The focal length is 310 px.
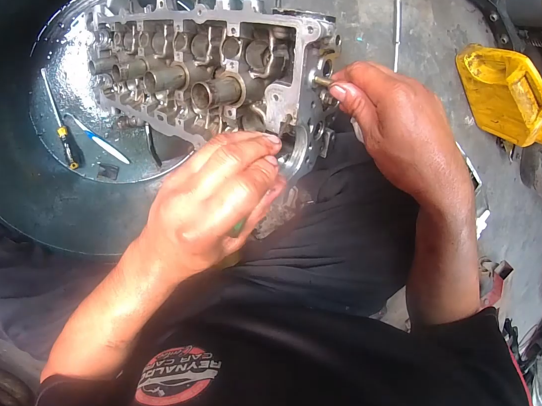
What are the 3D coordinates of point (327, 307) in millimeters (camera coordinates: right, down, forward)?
(76, 131, 370)

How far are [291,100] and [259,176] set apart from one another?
0.091m

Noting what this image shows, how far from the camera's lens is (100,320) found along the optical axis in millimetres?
247

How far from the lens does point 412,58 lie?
67.4cm

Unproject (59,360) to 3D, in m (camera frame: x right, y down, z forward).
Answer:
(-0.218, 0.180, 0.243)

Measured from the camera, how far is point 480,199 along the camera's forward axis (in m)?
0.787

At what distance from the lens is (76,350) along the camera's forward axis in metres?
0.244

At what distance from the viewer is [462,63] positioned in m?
0.671

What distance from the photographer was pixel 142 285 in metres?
0.241

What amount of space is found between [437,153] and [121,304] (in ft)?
0.948

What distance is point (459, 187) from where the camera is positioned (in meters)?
0.204

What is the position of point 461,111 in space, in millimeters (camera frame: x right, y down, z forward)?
(592, -256, 765)

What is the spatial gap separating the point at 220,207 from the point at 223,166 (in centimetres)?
3.0

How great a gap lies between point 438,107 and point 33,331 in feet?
1.683

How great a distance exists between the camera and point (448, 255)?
23.6 centimetres

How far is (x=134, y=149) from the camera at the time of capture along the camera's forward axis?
615mm
